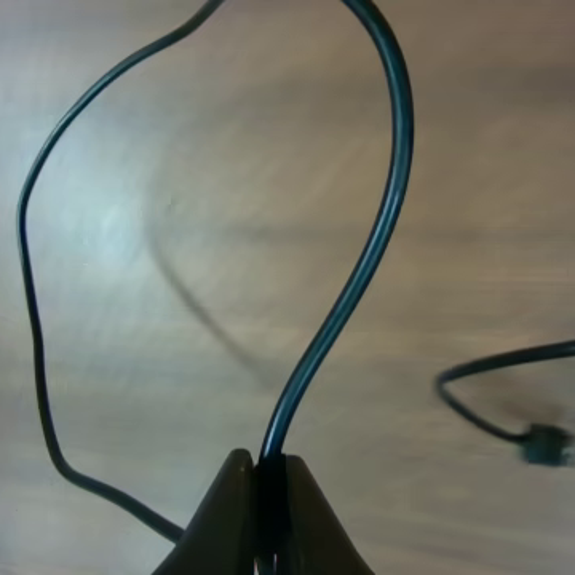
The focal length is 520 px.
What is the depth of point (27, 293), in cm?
27.1
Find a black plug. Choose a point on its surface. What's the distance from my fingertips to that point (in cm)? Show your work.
Where the fingertips would meet: pixel (267, 476), depth ~ 9.5 cm
Black plug: pixel (548, 444), depth ~ 20.6 cm
Forward = object depth - fingertip depth = 20.6 - 9.5 = 11.1 cm
Right of the fingertips ~ 11.2 cm
Down from the fingertips ~ 2.9 cm
Straight-line distance = sqrt(forward**2 + right**2 + down**2) = sqrt(11.1**2 + 11.2**2 + 2.9**2) = 16.0 cm
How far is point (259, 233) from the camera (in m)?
0.233
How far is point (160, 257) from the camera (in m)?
0.248
